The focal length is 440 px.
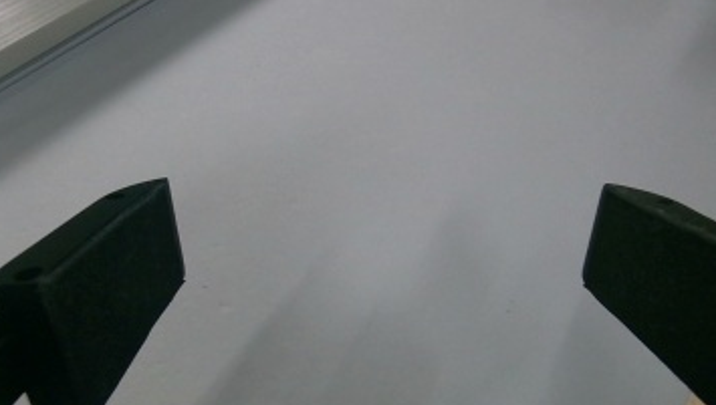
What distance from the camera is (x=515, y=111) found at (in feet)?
0.60

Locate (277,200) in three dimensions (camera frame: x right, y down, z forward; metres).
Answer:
(-0.029, -0.001, 0.158)

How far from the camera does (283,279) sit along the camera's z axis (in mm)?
141

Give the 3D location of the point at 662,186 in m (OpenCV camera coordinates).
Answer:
(0.114, -0.006, 0.164)

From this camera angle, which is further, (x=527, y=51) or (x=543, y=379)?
(x=527, y=51)

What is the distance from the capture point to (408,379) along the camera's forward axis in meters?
0.12

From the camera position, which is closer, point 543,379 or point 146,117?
point 543,379

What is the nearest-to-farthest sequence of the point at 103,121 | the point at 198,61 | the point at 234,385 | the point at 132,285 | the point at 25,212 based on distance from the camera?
the point at 132,285
the point at 234,385
the point at 25,212
the point at 103,121
the point at 198,61

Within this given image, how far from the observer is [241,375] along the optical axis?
0.407 ft

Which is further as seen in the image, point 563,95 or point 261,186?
point 563,95

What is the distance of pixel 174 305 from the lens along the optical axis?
0.442 ft

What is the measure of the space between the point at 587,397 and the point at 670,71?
0.521ft

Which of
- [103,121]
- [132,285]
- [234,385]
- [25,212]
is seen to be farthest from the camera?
[103,121]

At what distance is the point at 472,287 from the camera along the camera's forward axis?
140 mm

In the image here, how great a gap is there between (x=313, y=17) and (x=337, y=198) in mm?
109

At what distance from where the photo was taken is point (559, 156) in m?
0.17

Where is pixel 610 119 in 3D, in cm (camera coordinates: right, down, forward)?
(10.5, -3.4, 18.3)

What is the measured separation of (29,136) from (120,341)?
0.14m

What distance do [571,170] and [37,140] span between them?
0.21m

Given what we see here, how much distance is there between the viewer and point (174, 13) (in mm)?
217

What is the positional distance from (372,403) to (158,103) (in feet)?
0.48

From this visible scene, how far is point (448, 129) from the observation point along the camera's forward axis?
178 millimetres

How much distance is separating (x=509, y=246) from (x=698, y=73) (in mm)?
137
